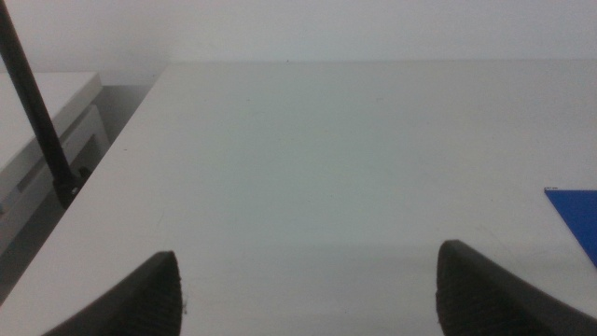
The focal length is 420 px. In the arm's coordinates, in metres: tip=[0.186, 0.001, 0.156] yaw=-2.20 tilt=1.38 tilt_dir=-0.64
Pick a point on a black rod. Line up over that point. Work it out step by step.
Black rod: pixel (38, 111)
Where the gripper would land: below the image
Gap right in the image: about -0.247 m
Gap up in the image: about 0.289 m
Image right, in the arm's axes = (cos(yaw), sin(yaw)) = (cos(-2.20), sin(-2.20)) = (-0.589, -0.808)
Image up, in the arm's axes = (-sin(yaw), cos(yaw)) = (0.808, -0.589)
Move = gap right * image right + gap up * image up = -0.247 * (-0.589, -0.808) + 0.289 * (0.808, -0.589) = (0.379, 0.029) m
New position = tip + move = (0.186, 0.001) + (0.379, 0.029) = (0.565, 0.030) m
Length of the move = sqrt(0.379^2 + 0.029^2) = 0.380 m
Lined up already (within 0.02 m)? 0.380 >= 0.02, so no
